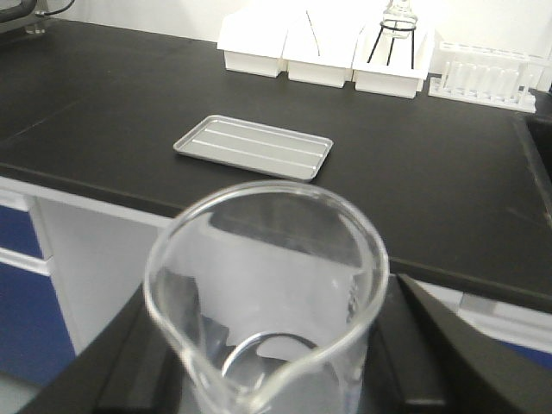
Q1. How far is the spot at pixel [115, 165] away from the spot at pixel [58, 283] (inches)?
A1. About 13.0 in apart.

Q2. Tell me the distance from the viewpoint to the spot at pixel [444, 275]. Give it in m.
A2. 0.504 m.

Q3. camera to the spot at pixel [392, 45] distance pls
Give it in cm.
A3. The spot at pixel [392, 45] sits about 101.3 cm away.

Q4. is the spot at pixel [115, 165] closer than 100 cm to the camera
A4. Yes

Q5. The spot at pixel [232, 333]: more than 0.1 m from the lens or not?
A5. Yes

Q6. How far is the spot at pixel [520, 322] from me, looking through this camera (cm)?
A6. Close to 52.4 cm.

